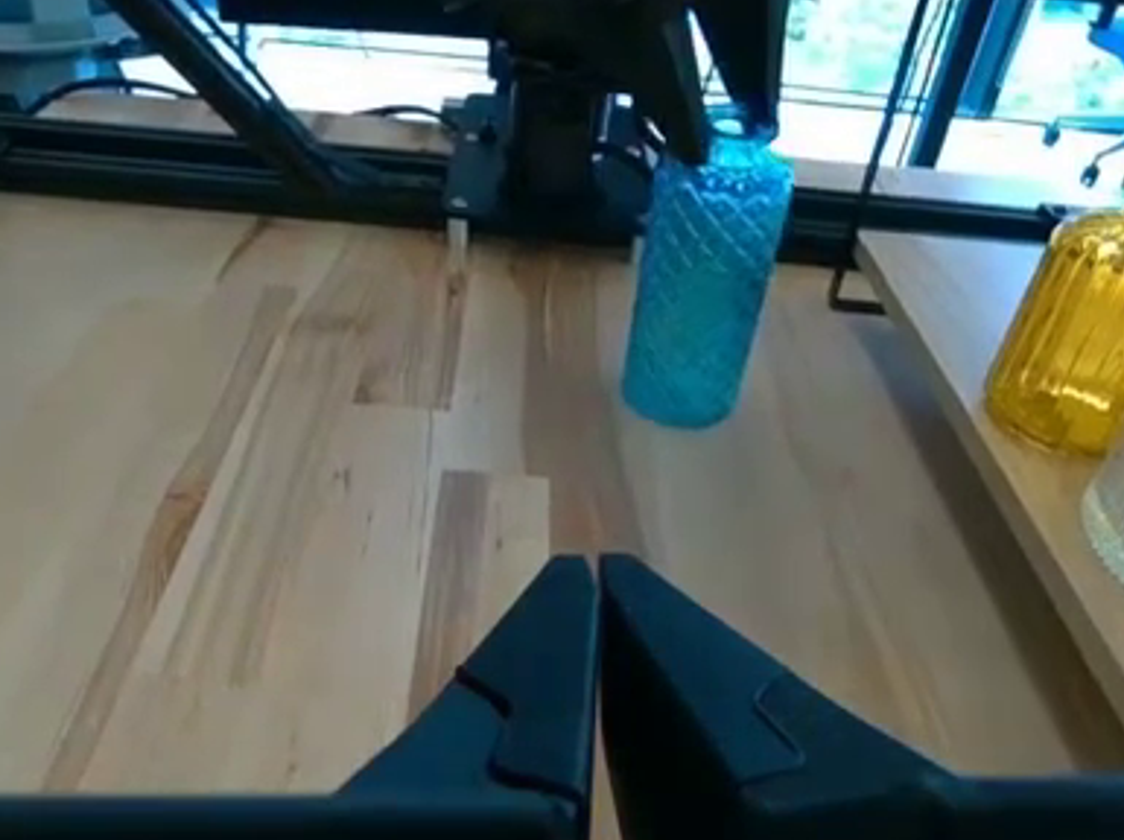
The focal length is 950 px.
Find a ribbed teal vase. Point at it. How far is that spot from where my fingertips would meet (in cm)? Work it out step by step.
Where the fingertips would meet: at (599, 592), depth: about 10.9 cm
Ribbed teal vase: at (719, 199), depth: about 36.0 cm
Ahead = object depth - fingertip depth = 36.0 - 10.9 = 25.1 cm
Right of the fingertips: about 7.0 cm
Down from the fingertips: about -10.7 cm
Total distance = sqrt(ahead^2 + right^2 + down^2) = sqrt(25.1^2 + 7.0^2 + (-10.7)^2) = 28.2 cm
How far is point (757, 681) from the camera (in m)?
0.072
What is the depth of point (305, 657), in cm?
30.6
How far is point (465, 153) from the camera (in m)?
0.592
